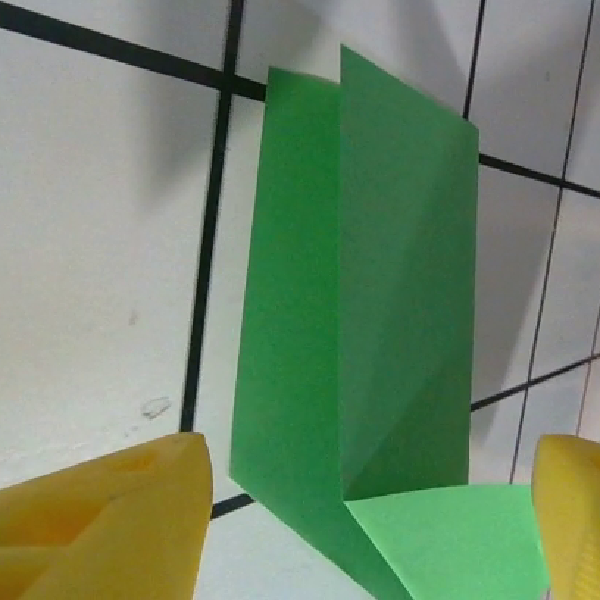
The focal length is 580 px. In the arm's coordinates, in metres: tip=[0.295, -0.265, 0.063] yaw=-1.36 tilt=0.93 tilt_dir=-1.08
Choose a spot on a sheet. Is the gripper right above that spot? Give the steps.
Sheet: pixel (363, 306)
Where the gripper would land: (175, 373)
Gap right in the picture ≈ 0.033 m
Gap up in the picture ≈ 0.011 m
Picture right, in the arm's axes = (cos(yaw), sin(yaw)) = (cos(-1.36), sin(-1.36)) = (0.209, -0.978)
Picture up, in the arm's axes = (-sin(yaw), cos(yaw)) = (0.978, 0.209)
Move = gap right · picture right + gap up · picture up = 0.033 · (0.209, -0.978) + 0.011 · (0.978, 0.209) = (0.018, -0.030) m
Target = tip + move = (0.295, -0.265) + (0.018, -0.030) = (0.313, -0.295) m
Length of the move = √(0.018² + (-0.030)²) = 0.035 m
Lined up (within 0.02 m)? 0.035 ≥ 0.02, so no
